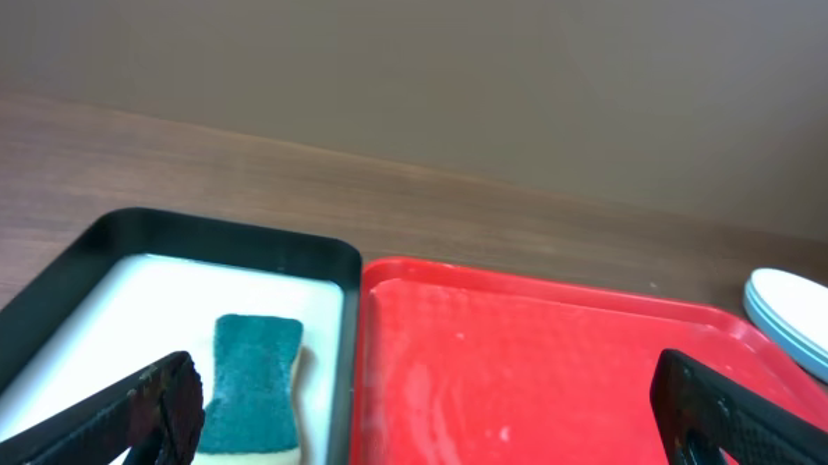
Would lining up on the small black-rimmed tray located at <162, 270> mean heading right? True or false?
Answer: false
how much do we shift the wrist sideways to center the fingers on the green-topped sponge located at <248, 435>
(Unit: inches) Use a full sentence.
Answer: Relative to the jaws, the side-to-side position of the green-topped sponge located at <248, 435> is 3.4 in to the left.
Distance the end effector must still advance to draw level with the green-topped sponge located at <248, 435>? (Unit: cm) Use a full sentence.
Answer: The along-axis distance from the fingertips to the green-topped sponge located at <248, 435> works out to 8.0 cm.
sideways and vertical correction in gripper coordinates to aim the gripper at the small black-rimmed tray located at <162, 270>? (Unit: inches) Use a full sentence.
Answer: To center the small black-rimmed tray located at <162, 270> on the tool axis, the gripper moves 7.7 in to the left and 4.4 in down.
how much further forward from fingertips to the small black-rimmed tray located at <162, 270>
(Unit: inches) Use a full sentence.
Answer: In the gripper's forward direction, the gap from the tips to the small black-rimmed tray located at <162, 270> measures 8.3 in.
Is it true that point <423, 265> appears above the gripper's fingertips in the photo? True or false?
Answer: True.
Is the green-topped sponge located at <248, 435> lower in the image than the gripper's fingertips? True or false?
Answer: True.
